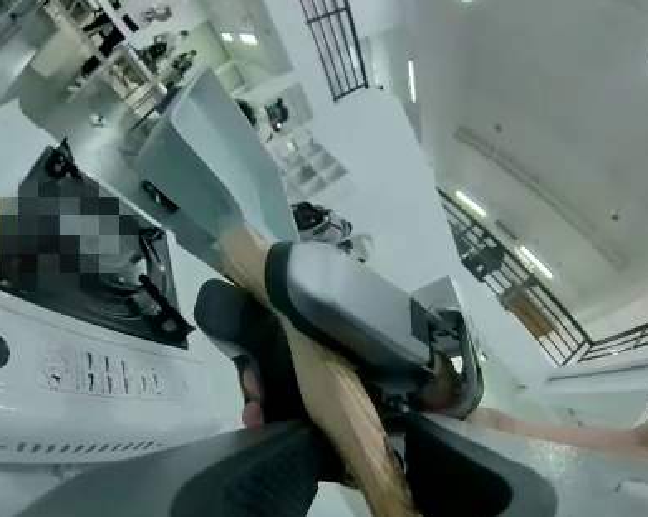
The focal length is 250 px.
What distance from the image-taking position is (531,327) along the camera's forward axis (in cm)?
321.6

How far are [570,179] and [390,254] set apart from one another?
4771 mm

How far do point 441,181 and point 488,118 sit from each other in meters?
2.75

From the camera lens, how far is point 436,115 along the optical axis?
6.02 m

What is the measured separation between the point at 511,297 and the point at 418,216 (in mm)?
2362

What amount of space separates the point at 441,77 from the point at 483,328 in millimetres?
5972

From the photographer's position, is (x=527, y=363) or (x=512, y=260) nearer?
(x=527, y=363)

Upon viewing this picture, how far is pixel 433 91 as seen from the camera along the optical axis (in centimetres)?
552.7

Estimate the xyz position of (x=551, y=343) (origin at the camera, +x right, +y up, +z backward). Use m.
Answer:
(3.497, -1.254, -2.790)

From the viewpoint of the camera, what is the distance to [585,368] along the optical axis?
5.758 ft

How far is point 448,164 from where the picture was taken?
7211 mm

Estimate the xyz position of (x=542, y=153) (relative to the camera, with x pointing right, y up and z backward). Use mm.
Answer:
(4597, 2483, -4099)

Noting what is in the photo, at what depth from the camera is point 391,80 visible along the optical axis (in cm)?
607.6

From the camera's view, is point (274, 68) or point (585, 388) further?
point (274, 68)

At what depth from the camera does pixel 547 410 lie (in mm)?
2786

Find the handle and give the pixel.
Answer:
[335,400]

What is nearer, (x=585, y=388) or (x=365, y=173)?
(x=585, y=388)

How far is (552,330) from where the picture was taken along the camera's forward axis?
9.668 feet
